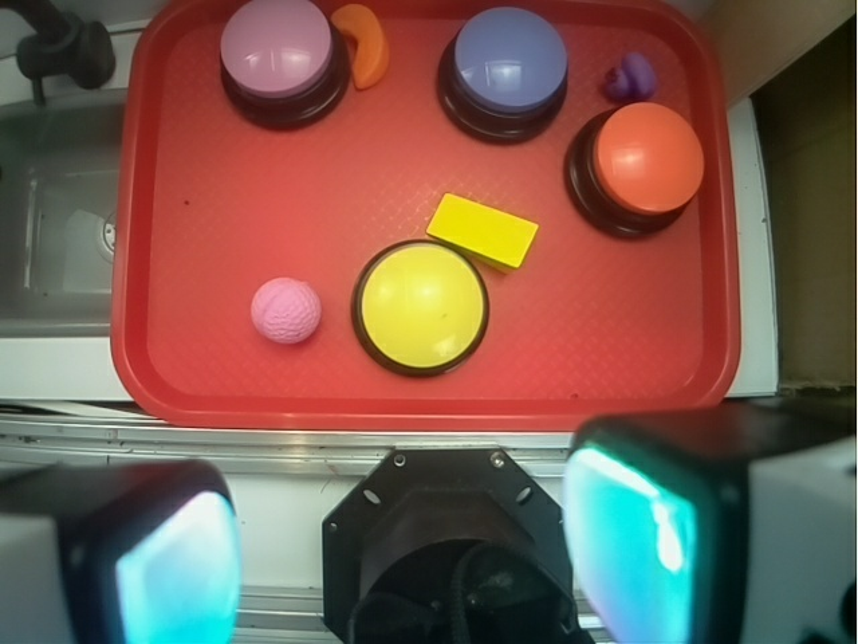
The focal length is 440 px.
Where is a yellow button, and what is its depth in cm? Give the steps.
Position in the image: (418, 306)
Edges: (361, 305), (484, 305)
Apparent size = 484 - 361 = 123 px
True size ≈ 7.2 cm
Depth = focal length × true size / apparent size = 440 × 7.2 / 123 = 25.8 cm
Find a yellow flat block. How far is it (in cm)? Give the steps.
Position in the image: (483, 228)
Edges: (437, 209), (527, 251)
Apparent size = √((527 - 437)² + (251 - 209)²) = 99 px
True size ≈ 6.5 cm
Depth = focal length × true size / apparent size = 440 × 6.5 / 99 = 28.9 cm
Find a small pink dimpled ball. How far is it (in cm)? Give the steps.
Position in the image: (284, 309)
Edges: (251, 311), (321, 311)
Apparent size = 321 - 251 = 70 px
True size ≈ 4.0 cm
Depth = focal length × true size / apparent size = 440 × 4.0 / 70 = 25.1 cm
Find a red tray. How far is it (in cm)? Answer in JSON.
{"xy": [603, 364], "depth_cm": 29.4}
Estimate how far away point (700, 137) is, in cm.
30.2
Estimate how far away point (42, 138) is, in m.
0.301
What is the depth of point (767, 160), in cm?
31.8
